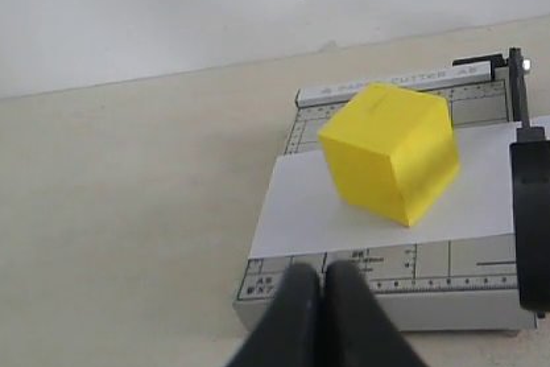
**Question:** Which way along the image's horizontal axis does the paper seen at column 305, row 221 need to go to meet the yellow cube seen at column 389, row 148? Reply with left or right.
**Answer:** Right.

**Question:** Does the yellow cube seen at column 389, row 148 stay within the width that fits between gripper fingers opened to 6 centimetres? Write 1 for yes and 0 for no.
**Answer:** 0

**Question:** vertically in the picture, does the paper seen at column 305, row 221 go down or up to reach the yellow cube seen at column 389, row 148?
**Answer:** Up.

